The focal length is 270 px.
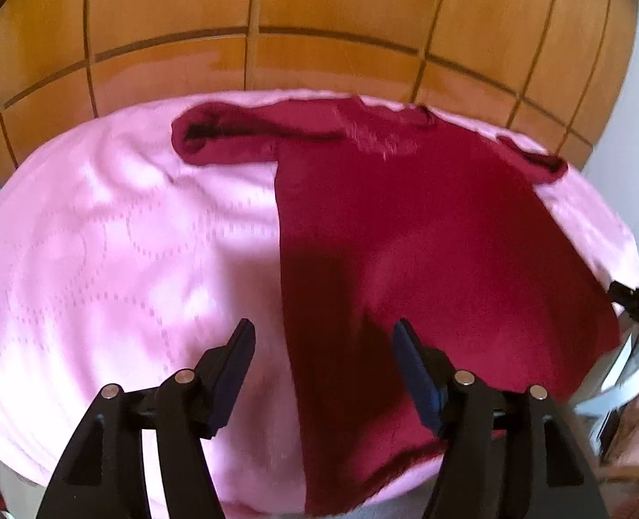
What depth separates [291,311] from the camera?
0.172 metres

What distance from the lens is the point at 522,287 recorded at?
0.651ft

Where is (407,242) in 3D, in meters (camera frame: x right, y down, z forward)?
(0.074, -0.015, 0.220)

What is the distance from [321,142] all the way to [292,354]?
0.242 m

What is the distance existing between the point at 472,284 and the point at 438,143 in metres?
0.274

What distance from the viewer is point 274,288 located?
18.8cm

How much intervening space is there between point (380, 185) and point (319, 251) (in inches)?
4.53

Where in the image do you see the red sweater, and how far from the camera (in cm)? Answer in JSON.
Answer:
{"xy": [411, 243], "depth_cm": 21.9}

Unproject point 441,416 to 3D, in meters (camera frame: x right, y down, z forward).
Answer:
(0.035, 0.044, 0.062)

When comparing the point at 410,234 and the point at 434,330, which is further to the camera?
the point at 410,234

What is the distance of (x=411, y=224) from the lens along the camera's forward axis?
234 mm

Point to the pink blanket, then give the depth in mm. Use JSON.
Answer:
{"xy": [101, 235], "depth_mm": 192}

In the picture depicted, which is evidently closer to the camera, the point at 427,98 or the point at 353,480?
the point at 353,480

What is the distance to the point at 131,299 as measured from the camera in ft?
0.540

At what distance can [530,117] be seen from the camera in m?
0.630

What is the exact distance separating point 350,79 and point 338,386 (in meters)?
0.614

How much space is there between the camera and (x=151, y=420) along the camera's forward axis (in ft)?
0.198

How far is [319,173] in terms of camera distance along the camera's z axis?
0.265 m

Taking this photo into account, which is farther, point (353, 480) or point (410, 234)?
point (410, 234)
